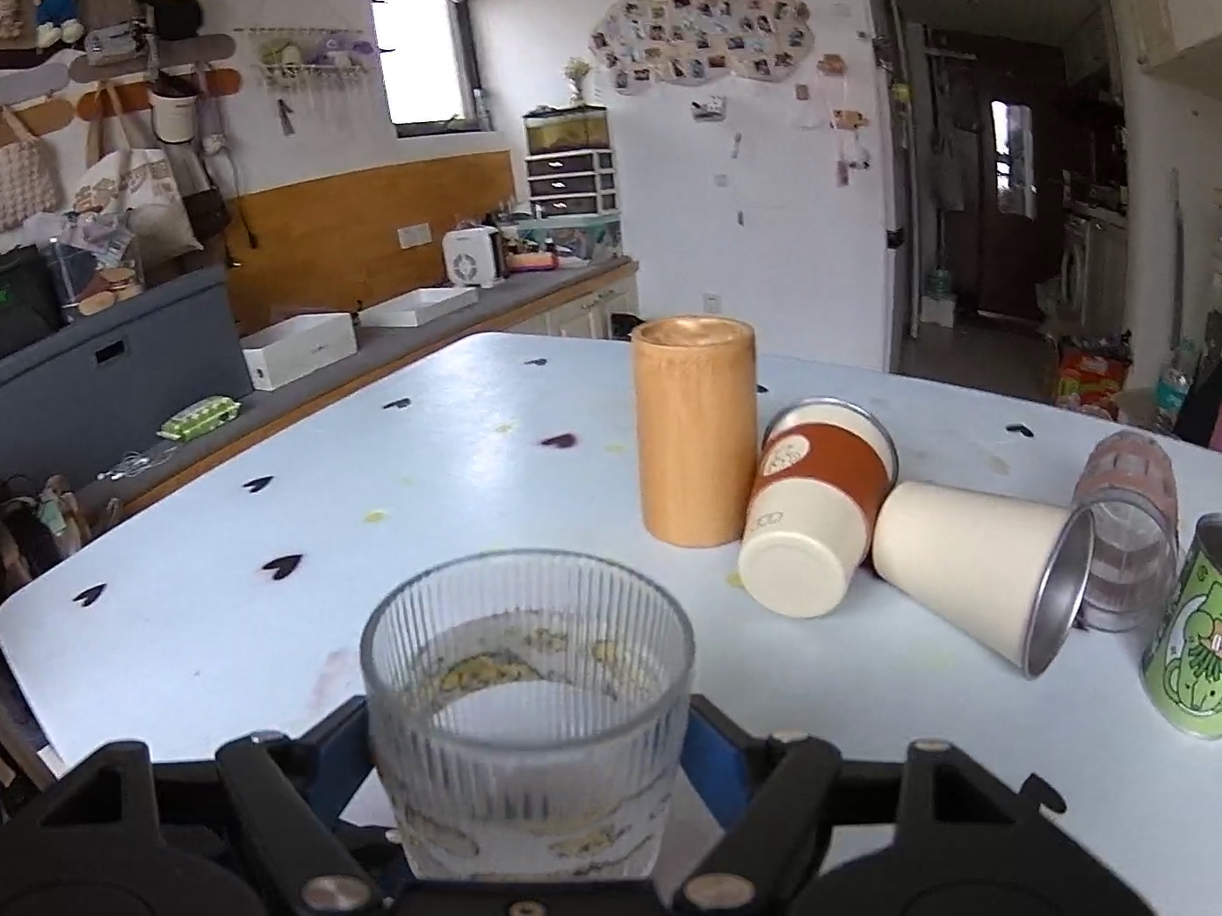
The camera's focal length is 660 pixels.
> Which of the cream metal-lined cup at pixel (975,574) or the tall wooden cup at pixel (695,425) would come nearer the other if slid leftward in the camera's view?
The cream metal-lined cup
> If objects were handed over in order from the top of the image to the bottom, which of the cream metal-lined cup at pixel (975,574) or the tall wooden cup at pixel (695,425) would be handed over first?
The tall wooden cup
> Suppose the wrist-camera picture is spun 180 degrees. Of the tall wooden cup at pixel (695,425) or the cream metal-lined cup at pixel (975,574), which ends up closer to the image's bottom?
The tall wooden cup
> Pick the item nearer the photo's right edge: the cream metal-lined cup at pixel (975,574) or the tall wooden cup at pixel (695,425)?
The cream metal-lined cup
